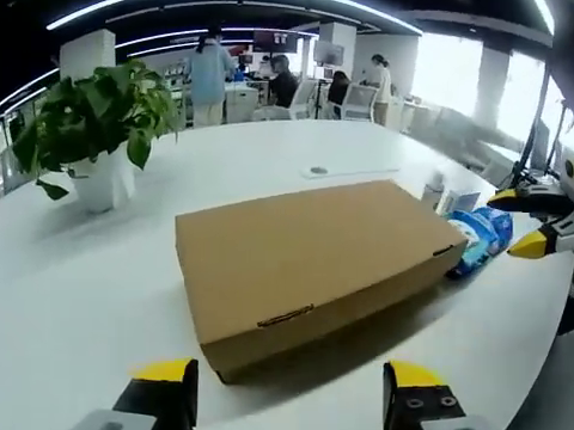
<question>Say the depth of the plant at pixel (96,115).</question>
<answer>27.9 centimetres</answer>
<question>Say the depth of the closed box at pixel (309,258).</question>
<answer>20.7 centimetres</answer>
<question>Say the depth of the spot at pixel (376,96).</question>
<answer>284.3 centimetres</answer>
